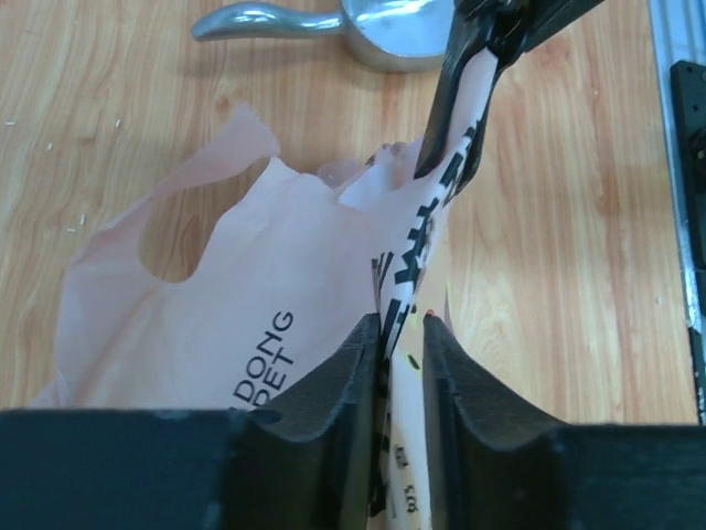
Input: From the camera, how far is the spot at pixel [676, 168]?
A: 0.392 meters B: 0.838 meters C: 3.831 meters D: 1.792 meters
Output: A
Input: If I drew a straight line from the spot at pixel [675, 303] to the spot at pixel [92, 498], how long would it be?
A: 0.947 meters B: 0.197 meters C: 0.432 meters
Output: C
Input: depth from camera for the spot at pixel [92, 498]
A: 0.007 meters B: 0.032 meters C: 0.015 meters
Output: B
